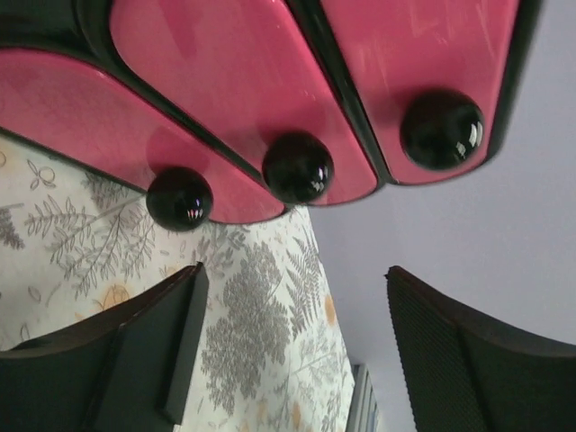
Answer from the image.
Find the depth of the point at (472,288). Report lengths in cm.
It's roughly 54.0 cm from the lens.
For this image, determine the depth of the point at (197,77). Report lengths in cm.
Close to 11.9 cm.
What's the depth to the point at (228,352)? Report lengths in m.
The depth is 0.257 m.
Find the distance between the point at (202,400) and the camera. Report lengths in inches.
Close to 8.7 in.
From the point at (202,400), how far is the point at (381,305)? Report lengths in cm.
Around 41.3 cm, point to point.
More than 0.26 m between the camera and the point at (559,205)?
yes
